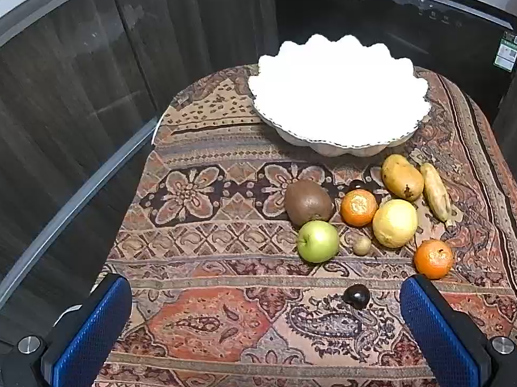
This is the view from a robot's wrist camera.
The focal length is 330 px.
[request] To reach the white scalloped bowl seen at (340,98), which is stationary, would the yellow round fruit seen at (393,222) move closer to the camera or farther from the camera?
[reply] farther
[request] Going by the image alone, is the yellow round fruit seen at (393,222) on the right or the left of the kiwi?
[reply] right
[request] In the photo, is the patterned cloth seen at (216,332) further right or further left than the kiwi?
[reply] left
